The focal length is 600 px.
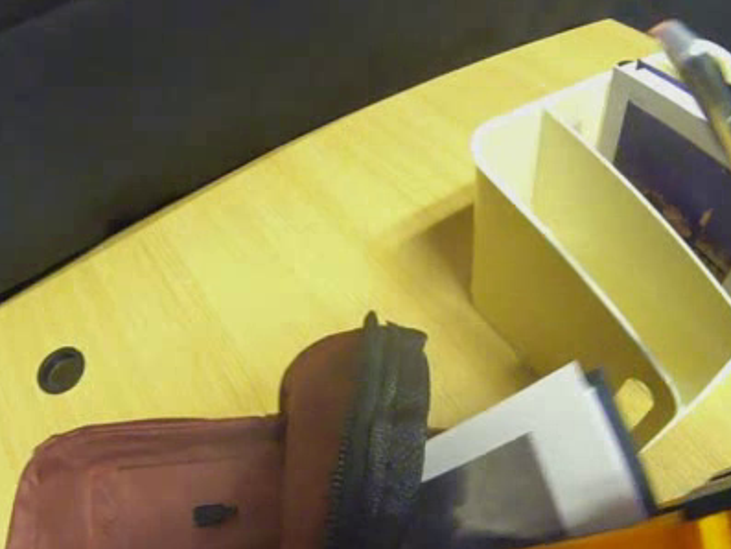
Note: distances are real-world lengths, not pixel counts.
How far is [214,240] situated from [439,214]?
0.236m

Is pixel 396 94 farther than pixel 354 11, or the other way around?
pixel 396 94

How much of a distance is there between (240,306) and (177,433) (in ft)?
0.655

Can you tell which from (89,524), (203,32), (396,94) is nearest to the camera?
(89,524)

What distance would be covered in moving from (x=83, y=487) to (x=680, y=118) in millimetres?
489

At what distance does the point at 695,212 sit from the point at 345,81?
1.325 feet

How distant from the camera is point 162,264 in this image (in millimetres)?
590

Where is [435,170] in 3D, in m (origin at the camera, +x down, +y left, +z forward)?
(-0.133, -0.080, 0.649)

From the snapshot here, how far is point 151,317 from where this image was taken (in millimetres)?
548

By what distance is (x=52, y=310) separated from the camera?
22.10 inches

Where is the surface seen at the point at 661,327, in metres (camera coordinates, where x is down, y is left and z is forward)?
(0.038, -0.230, 0.414)

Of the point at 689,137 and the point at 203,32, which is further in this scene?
the point at 203,32

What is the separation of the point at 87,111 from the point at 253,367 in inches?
11.58

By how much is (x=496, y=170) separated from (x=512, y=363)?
0.186m

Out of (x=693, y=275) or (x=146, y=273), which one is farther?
(x=146, y=273)

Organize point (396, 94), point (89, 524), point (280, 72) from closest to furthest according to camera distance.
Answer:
point (89, 524)
point (280, 72)
point (396, 94)

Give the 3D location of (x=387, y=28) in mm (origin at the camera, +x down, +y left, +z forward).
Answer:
(-295, -32, 576)

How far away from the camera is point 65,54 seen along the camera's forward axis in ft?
1.267

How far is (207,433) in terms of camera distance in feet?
1.220

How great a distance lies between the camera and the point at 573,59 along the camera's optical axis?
0.784 meters

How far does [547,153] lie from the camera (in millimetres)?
441

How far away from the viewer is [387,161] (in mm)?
663

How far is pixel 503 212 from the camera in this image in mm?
403
